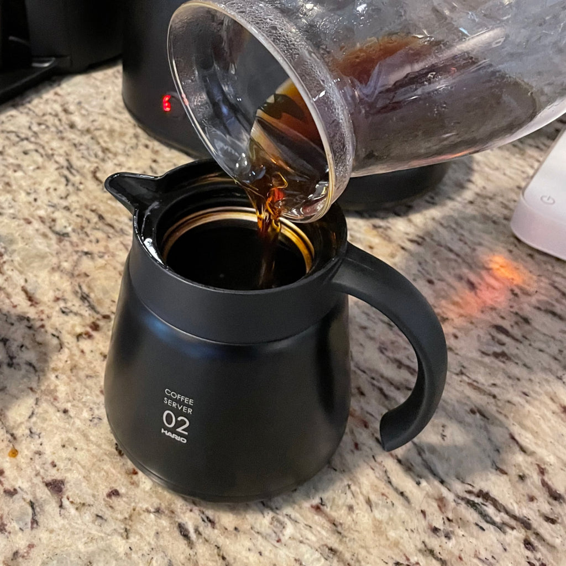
Query: Teleop here, how wide is the white printed label so I can set the jaws?
Result: roughly 15 mm
Query: Roughly how long would you say the white printed label is?
Result: roughly 26 mm
Query: how far away is the carafe handle located at (413, 326) from the white printed label located at (174, 418)
Result: roughly 132 mm
